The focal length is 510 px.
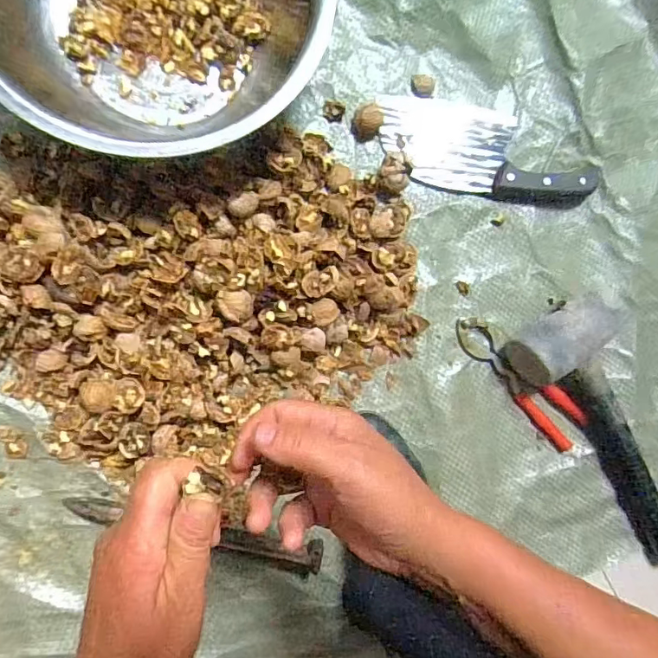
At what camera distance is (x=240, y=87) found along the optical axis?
0.515 metres

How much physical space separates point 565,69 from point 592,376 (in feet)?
1.096

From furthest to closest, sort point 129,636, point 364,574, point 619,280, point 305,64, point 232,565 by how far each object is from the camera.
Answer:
point 619,280
point 232,565
point 305,64
point 364,574
point 129,636

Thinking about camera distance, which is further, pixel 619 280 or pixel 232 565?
pixel 619 280

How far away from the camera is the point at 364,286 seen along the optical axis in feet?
1.661

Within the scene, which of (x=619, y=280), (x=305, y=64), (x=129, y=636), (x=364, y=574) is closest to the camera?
(x=129, y=636)

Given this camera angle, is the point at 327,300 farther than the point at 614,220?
No

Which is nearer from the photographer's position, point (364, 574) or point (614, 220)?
point (364, 574)

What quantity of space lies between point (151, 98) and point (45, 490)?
15.35 inches

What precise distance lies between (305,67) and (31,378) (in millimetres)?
371

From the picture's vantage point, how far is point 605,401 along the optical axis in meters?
0.521

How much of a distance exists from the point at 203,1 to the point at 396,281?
13.12 inches

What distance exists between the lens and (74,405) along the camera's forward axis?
46.6cm

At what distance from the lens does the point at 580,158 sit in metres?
0.565

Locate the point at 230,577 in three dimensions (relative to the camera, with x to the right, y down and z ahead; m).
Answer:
(-0.094, 0.237, 0.486)

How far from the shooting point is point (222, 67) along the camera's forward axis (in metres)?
0.509

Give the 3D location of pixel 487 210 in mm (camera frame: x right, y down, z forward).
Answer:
(170, -127, 547)

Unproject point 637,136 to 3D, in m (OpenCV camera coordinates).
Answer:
(0.351, -0.219, 0.578)

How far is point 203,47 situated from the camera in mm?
505

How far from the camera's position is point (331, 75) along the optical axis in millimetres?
530

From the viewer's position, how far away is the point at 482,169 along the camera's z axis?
21.55 inches

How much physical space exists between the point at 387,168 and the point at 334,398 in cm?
23.6

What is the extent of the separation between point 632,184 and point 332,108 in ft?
1.153
